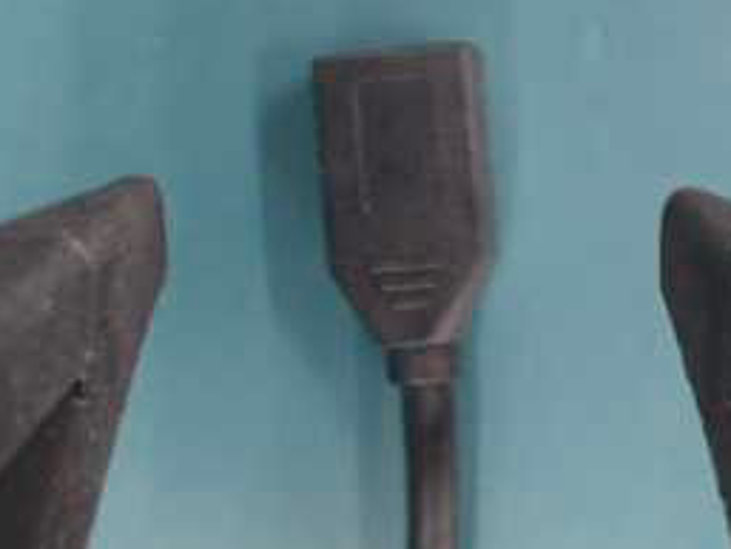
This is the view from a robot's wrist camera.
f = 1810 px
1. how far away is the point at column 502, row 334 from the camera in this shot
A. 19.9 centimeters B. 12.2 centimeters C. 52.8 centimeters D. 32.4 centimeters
A
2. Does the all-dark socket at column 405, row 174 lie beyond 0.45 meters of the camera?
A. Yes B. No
B
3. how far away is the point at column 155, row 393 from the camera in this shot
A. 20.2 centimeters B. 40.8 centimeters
A
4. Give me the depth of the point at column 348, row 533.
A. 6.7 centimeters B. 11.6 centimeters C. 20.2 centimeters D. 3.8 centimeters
C
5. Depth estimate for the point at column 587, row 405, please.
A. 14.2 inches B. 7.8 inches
B
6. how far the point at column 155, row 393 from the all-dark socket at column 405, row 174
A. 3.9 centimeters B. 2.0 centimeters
A
